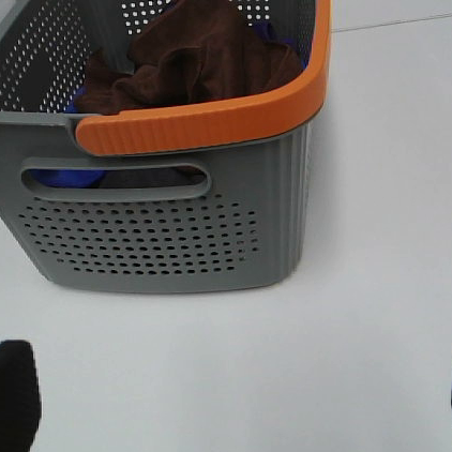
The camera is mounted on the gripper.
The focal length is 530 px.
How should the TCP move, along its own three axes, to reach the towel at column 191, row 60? Left by 0.044 m, then up by 0.048 m, then forward by 0.431 m.
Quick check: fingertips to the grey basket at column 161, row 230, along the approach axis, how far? Approximately 0.239 m.
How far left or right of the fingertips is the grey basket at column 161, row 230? Left by 0.053 m.
